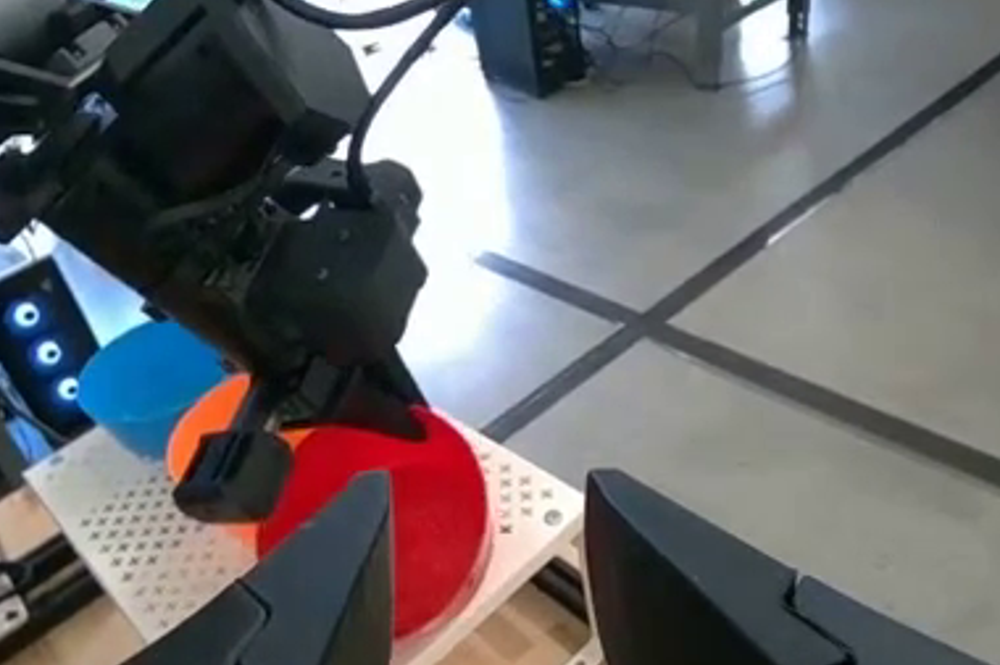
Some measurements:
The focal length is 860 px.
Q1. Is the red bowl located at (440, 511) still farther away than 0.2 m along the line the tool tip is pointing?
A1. Yes

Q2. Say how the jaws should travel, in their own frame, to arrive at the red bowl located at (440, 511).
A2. Left 0.004 m, down 0.162 m, forward 0.281 m

